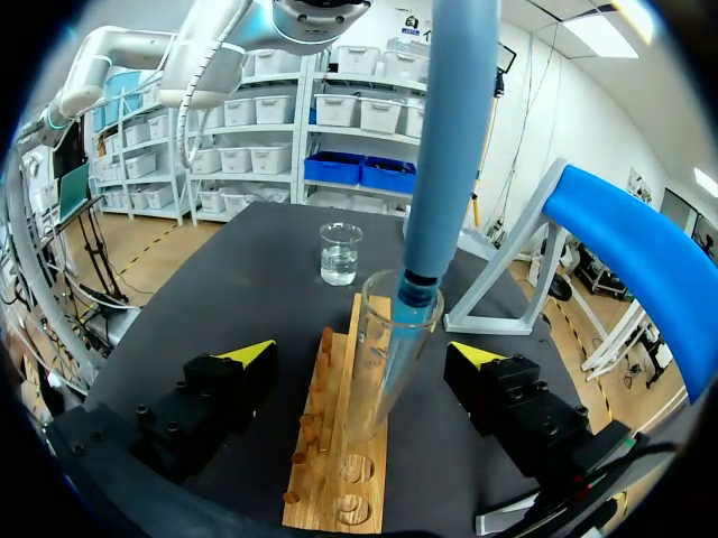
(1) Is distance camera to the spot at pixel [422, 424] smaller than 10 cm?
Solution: no
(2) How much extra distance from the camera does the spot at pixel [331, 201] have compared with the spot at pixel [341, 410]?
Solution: Estimated 194 cm.
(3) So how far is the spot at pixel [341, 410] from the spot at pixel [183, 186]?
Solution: Approximately 293 cm.
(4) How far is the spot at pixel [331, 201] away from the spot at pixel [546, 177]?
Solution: I get 199 cm.
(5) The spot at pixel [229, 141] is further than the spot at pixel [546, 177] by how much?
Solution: Approximately 176 cm.
